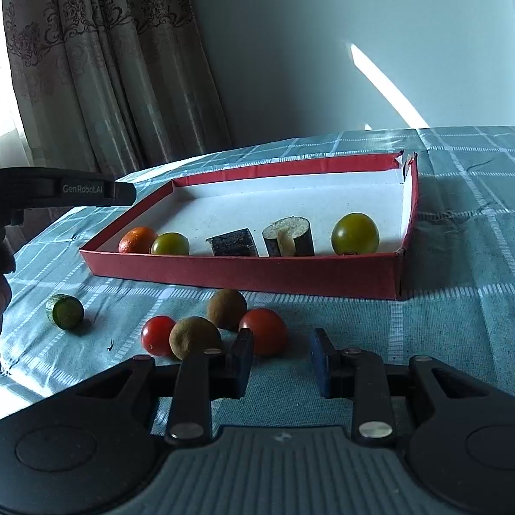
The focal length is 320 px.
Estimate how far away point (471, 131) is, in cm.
47.8
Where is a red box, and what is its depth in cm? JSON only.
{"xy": [202, 206], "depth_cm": 39.7}
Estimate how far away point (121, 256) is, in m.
0.264
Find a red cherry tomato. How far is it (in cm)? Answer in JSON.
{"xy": [269, 330], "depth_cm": 17.4}
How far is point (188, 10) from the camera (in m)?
1.048
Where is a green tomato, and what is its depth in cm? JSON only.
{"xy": [355, 234], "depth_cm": 21.5}
